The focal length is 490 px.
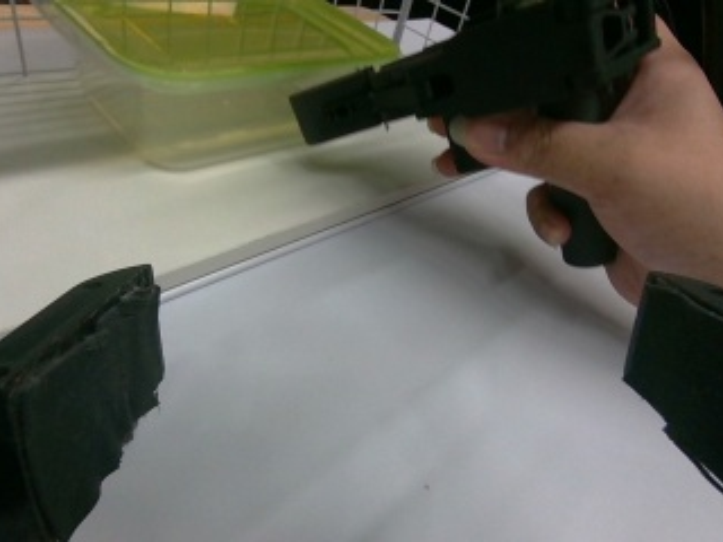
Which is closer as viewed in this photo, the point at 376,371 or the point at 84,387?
the point at 84,387

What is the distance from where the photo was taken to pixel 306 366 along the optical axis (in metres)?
0.178

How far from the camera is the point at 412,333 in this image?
8.06 inches

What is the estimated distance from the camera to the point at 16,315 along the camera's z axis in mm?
147

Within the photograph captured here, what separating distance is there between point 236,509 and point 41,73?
241 mm

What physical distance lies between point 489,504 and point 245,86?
184 mm

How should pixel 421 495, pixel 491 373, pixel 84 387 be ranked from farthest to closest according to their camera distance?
pixel 491 373
pixel 421 495
pixel 84 387

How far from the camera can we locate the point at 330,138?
219 mm

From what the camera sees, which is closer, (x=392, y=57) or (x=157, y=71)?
(x=157, y=71)

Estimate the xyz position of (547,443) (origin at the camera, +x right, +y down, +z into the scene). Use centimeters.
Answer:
(6.9, 6.4, 18.2)

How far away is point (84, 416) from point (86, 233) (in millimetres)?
135

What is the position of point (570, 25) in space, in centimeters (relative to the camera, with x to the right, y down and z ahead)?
(6.4, -7.5, 15.2)

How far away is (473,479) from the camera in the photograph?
0.537ft

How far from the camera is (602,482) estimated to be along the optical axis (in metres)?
0.176

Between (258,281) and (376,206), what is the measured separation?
0.079m

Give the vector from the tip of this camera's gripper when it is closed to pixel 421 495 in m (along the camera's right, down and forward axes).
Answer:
(0.012, 0.063, 0.041)

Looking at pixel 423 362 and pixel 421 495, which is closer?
pixel 421 495

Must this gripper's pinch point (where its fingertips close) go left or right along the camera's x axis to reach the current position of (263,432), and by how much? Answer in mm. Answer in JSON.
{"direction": "left", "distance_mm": 38}

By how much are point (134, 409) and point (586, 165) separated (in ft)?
0.545

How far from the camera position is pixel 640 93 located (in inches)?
7.12

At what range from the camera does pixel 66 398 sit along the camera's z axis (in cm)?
6.1

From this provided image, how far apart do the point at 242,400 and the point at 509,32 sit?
148 mm

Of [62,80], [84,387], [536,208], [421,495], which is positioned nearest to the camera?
[84,387]

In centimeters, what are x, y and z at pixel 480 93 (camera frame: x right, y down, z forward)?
(4.1, -6.2, 17.2)

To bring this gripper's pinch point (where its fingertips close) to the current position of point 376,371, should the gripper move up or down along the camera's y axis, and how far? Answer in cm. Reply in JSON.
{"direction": "down", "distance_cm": 3.0}

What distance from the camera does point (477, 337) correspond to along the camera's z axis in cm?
21.3

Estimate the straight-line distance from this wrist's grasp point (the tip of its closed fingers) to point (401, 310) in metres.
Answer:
0.100
